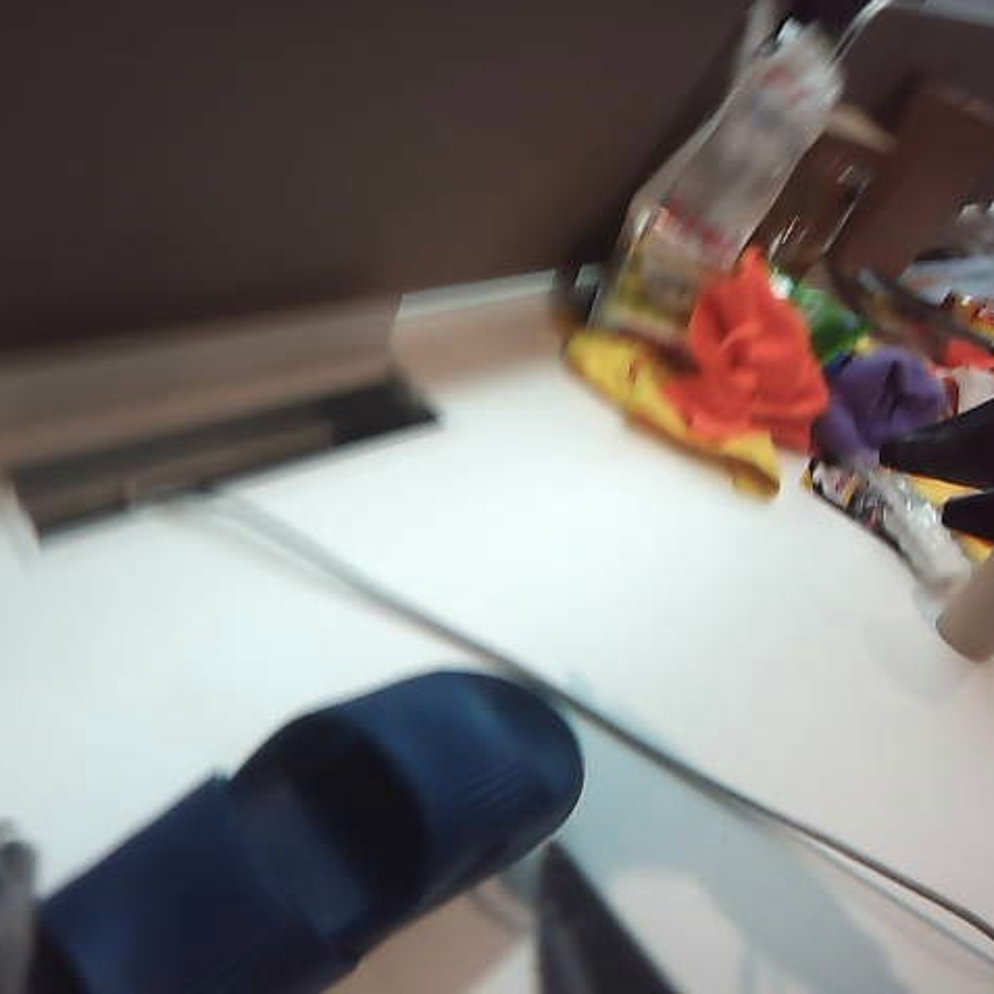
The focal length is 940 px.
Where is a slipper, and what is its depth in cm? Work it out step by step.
Location: (249, 867)
Edge pixels: (256, 753), (380, 938)
Size in pixels = sqrt((380 - 256)**2 + (938 - 753)**2) = 223 px
Real size ~ 10.2 cm
Depth = focal length * real size / size in pixels = 940 * 10.2 / 223 = 43.0 cm
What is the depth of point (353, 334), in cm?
81.3
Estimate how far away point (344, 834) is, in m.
0.462
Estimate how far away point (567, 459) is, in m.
0.850
